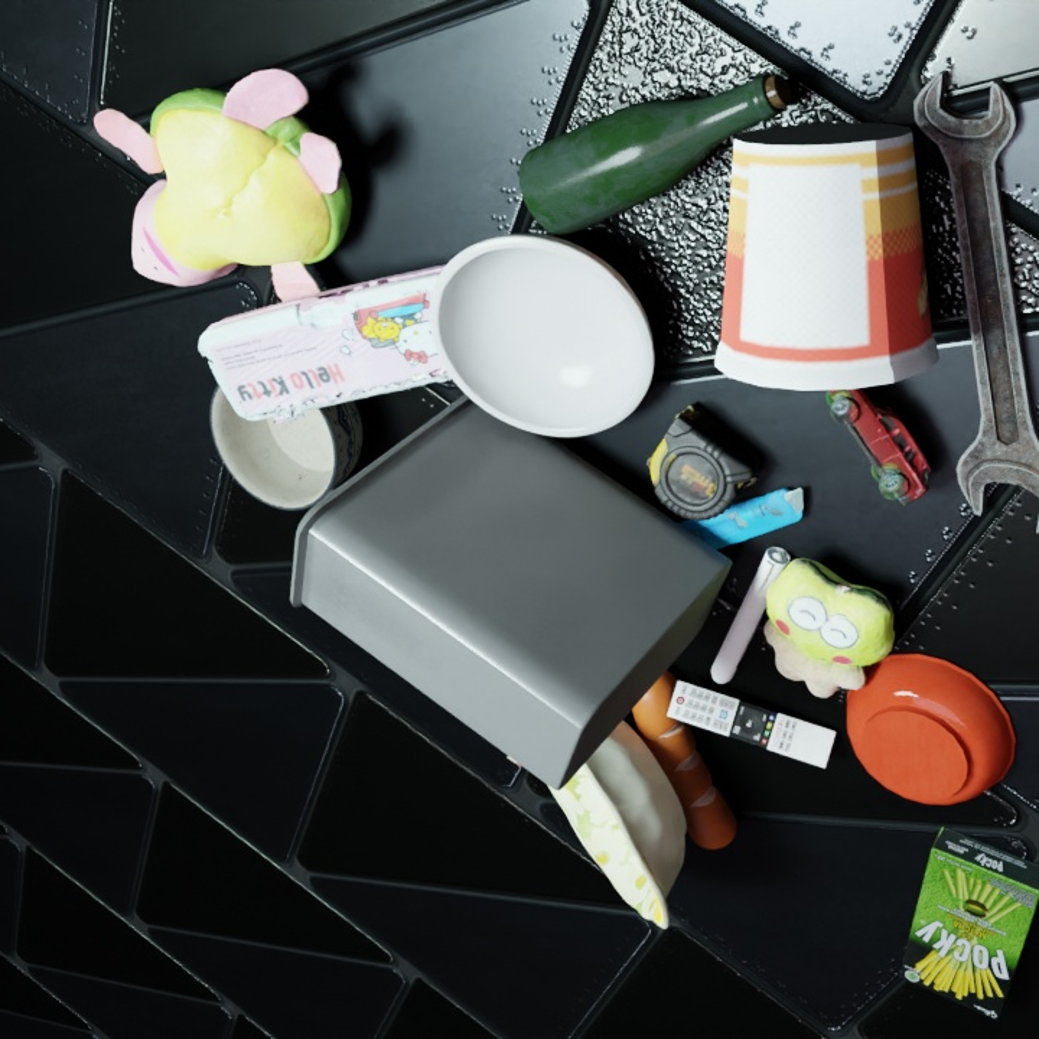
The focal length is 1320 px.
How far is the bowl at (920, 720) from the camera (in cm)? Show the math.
Opposite edges: (846, 728), (1014, 730)
True span ≈ 11.5 cm
Span in the image = √((1014 - 846)² + (730 - 728)²) = 168 px
Distance = focal length · true span / span in the image = 1320 · 11.5 / 168 = 90.4 cm
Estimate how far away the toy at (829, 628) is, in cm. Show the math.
Opposite edges: (815, 560), (816, 696)
True span ≈ 9.3 cm
Span in the image = √((816 - 815)² + (696 - 560)²) = 136 px
Distance = focal length · true span / span in the image = 1320 · 9.3 / 136 = 90.3 cm
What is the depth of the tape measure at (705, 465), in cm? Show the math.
Opposite edges: (667, 429), (732, 504)
True span ≈ 6.6 cm
Span in the image = √((732 - 667)² + (504 - 429)²) = 99 px
Distance = focal length · true span / span in the image = 1320 · 6.6 / 99 = 88.0 cm
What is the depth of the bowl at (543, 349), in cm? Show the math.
Opposite edges: (436, 336), (651, 336)
True span ≈ 14.0 cm
Span in the image = 651 - 436 = 215 px
Distance = focal length · true span / span in the image = 1320 · 14.0 / 215 = 86.0 cm
